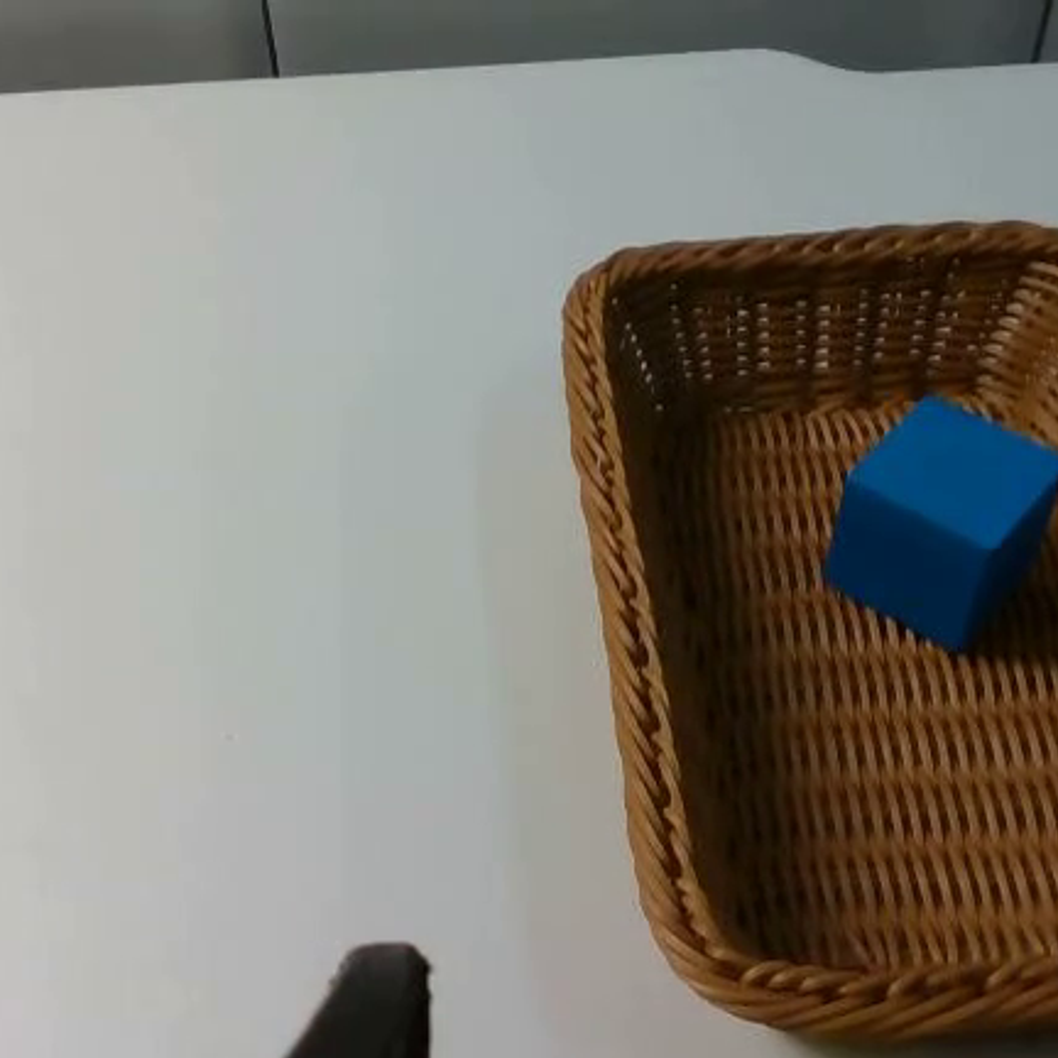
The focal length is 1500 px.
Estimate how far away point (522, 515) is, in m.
0.555
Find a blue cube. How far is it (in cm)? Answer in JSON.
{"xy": [941, 520], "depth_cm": 45.8}
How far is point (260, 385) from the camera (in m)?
0.608
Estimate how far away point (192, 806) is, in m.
0.477
